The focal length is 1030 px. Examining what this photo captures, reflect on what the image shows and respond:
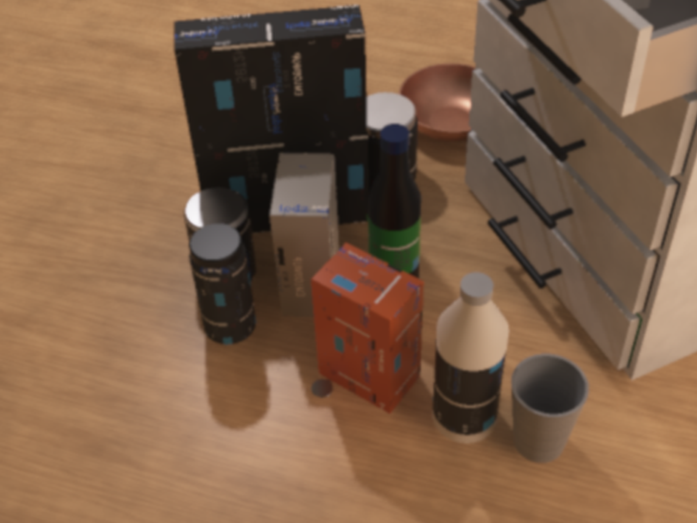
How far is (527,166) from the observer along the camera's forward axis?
115.4cm

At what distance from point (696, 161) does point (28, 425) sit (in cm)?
73.1

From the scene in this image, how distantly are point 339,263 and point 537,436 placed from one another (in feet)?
0.855

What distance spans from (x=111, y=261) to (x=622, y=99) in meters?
0.696

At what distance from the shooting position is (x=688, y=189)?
36.03 inches

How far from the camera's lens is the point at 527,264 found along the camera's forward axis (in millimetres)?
1169

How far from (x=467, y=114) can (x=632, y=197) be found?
1.594 ft

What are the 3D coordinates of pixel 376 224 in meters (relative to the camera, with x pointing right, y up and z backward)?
(0.031, 0.041, -1.133)

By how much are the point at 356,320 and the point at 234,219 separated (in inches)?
8.52

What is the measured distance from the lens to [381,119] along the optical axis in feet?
4.148

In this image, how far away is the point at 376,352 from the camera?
1041 mm

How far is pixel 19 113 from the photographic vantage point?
1.469 metres

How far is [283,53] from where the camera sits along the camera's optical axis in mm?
1098

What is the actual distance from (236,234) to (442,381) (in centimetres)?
26.7

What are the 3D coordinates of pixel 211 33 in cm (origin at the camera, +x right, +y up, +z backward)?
(-14.6, 24.3, -109.5)

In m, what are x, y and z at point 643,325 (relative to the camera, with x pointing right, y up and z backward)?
(0.305, -0.066, -1.065)

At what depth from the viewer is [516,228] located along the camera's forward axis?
1235 mm

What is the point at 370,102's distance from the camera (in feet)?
4.224
